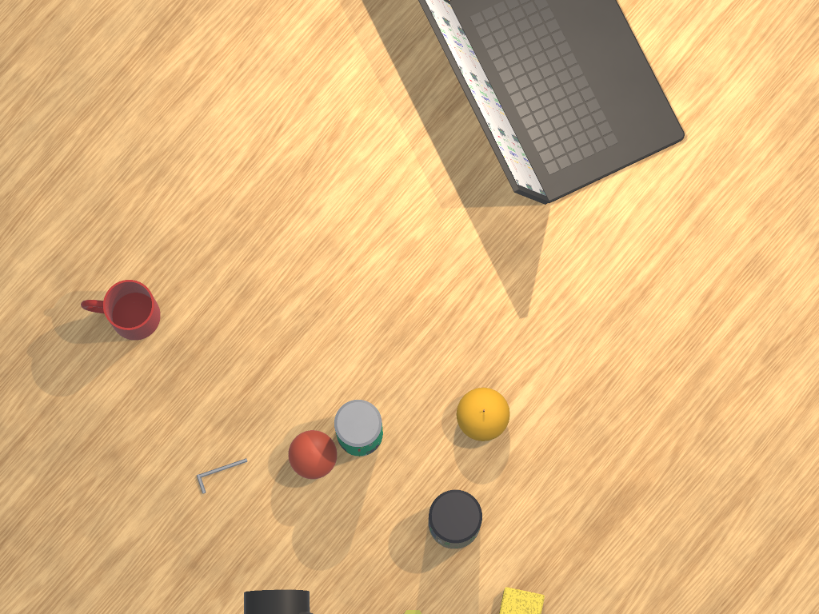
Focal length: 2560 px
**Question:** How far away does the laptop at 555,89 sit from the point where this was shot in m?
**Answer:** 3.72 m

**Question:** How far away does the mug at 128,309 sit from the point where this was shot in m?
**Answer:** 3.68 m

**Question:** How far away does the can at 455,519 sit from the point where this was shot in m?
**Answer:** 3.52 m

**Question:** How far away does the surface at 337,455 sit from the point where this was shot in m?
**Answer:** 3.61 m

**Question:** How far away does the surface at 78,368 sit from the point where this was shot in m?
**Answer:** 3.67 m

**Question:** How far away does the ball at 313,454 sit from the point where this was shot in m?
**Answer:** 3.58 m

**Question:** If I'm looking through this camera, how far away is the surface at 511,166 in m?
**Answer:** 3.53 m

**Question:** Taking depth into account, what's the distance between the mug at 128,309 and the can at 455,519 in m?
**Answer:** 0.57 m

